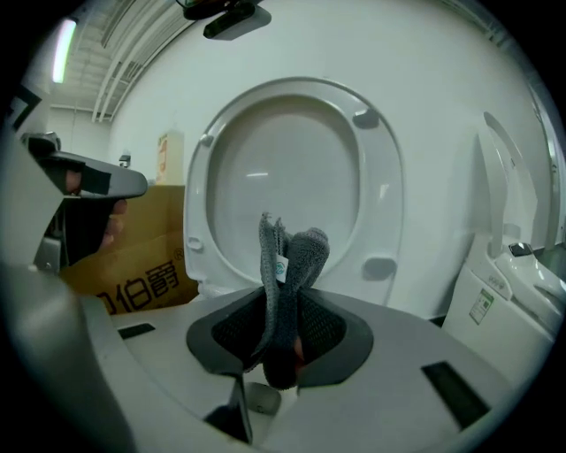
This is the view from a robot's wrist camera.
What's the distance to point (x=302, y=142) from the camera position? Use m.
That's 0.178 m.
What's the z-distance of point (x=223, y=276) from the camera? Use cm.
Roughly 22.3 cm from the viewpoint.
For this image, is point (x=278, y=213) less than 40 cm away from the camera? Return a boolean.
true
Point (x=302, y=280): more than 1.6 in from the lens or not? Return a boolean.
true
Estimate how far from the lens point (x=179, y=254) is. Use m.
Close to 0.304 m.
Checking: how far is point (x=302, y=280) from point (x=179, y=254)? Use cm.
Somewhere around 36.2 cm.
